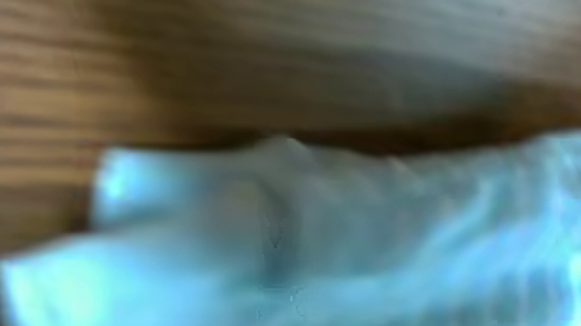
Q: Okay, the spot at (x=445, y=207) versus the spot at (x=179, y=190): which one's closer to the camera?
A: the spot at (x=179, y=190)
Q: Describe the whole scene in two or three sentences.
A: A pale blue, crumpled item that looks like fabric stretches across the lower part of the picture. Behind it is a brown surface with streaks like wood grain. The picture is very blurry, so fine details can't be made out.
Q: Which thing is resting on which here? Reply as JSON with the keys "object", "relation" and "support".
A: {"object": "pale blue item", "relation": "on", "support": "brown surface"}
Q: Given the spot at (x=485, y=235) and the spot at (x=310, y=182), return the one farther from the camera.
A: the spot at (x=485, y=235)
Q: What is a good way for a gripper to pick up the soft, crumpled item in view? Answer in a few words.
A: Pinch a raised fold gently.
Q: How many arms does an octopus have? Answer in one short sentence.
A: An octopus has eight arms.
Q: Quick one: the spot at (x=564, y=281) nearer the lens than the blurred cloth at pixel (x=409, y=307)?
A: no
